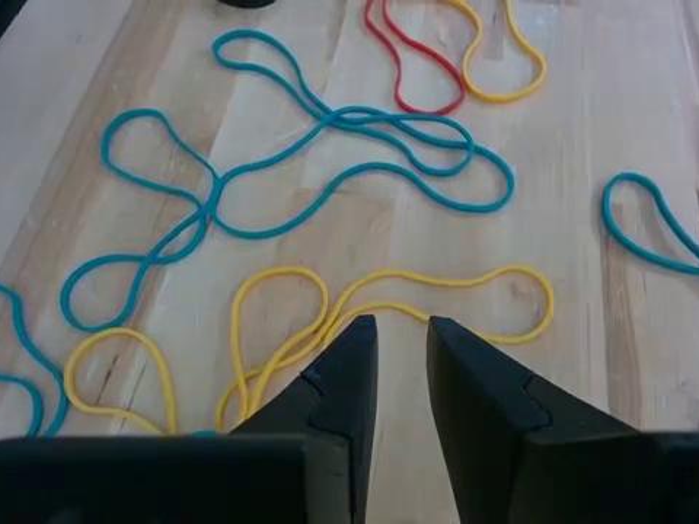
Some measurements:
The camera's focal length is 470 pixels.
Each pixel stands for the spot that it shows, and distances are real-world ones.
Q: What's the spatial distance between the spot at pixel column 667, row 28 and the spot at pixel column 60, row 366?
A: approx 33.1 centimetres
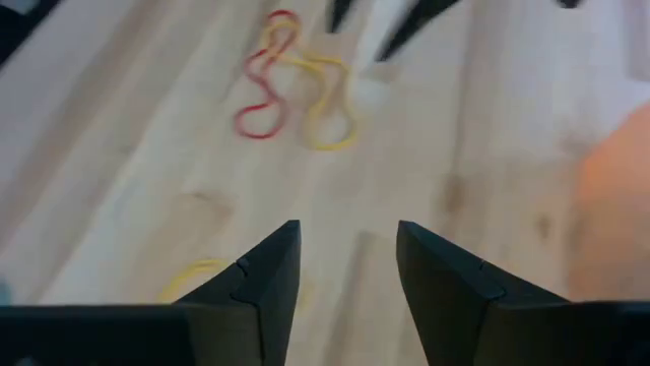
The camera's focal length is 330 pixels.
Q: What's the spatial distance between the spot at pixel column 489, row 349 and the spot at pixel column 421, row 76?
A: approx 26.2 centimetres
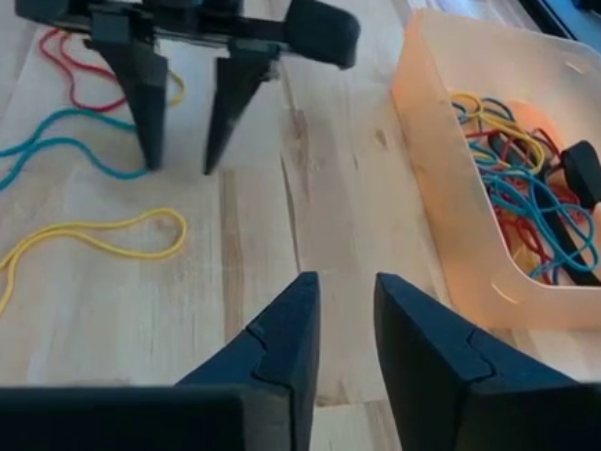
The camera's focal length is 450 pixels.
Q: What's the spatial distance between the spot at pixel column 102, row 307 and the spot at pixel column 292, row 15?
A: approx 18.0 centimetres
